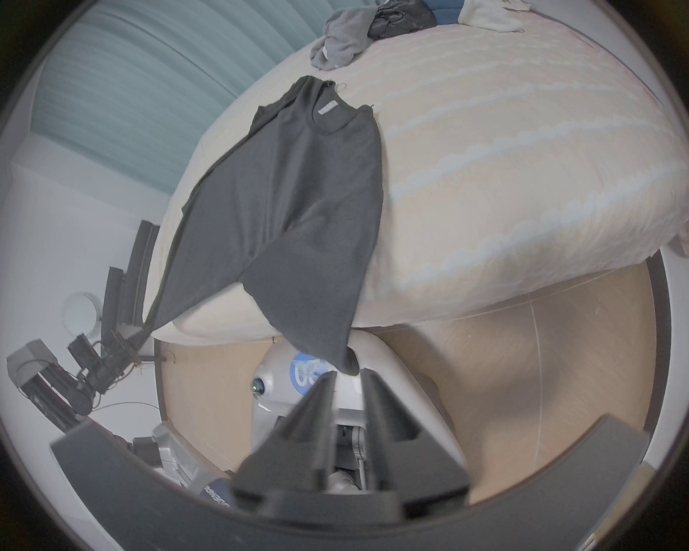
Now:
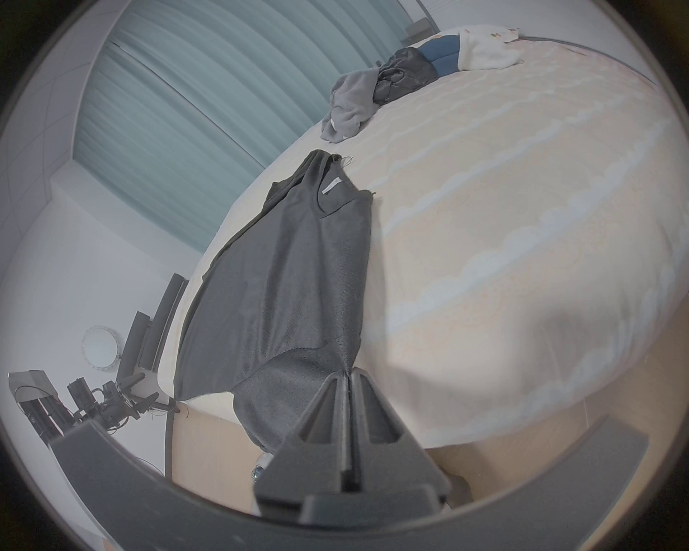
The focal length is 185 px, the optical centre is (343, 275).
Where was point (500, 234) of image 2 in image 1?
[465, 147]
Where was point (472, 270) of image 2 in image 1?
[443, 165]
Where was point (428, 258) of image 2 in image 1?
[413, 158]
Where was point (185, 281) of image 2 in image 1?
[155, 226]
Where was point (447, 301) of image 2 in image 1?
[425, 183]
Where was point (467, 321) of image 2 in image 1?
[439, 194]
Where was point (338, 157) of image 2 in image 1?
[332, 83]
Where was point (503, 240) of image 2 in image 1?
[466, 150]
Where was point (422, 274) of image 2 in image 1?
[408, 168]
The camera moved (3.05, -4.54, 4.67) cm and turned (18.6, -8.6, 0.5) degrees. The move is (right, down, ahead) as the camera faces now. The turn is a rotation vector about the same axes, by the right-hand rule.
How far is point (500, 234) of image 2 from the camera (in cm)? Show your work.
Match in image 1: (465, 147)
Lens distortion: too large to triangulate
Depth ≈ 8.9 cm
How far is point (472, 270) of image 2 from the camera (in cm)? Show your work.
Match in image 1: (443, 165)
Lens distortion: too large to triangulate
Depth ≈ 9.3 cm
